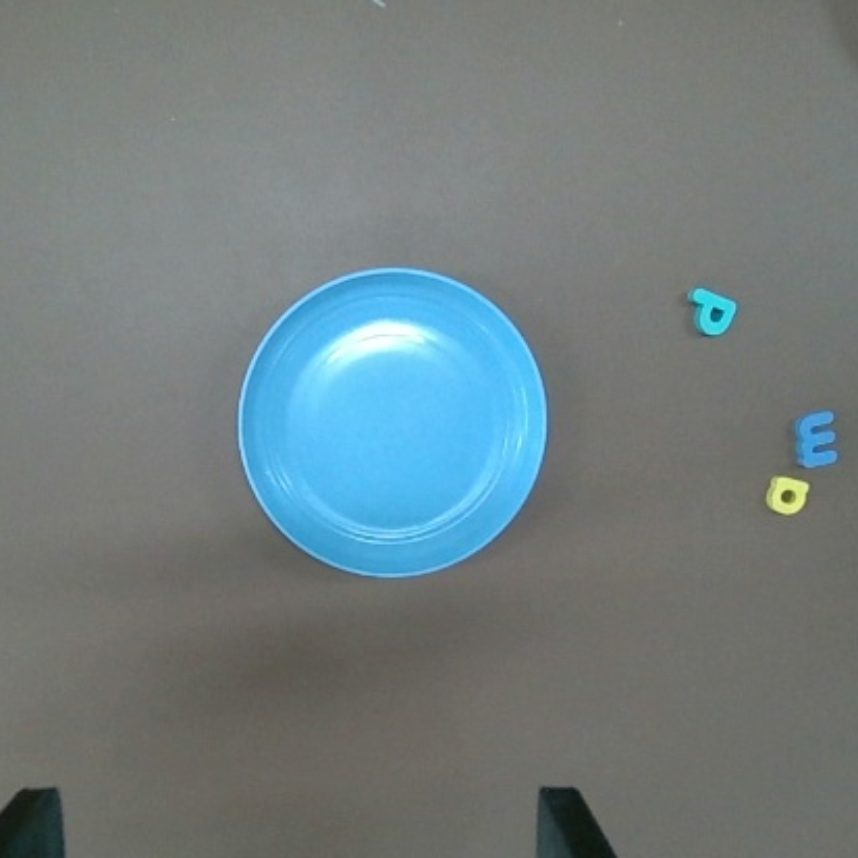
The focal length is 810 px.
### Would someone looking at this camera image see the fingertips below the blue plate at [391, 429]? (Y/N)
Y

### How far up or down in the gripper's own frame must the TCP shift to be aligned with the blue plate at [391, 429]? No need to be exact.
up: 0.08 m

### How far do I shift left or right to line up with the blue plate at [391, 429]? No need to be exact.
right: 0.03 m

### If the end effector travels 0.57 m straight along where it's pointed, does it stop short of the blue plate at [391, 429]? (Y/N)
N

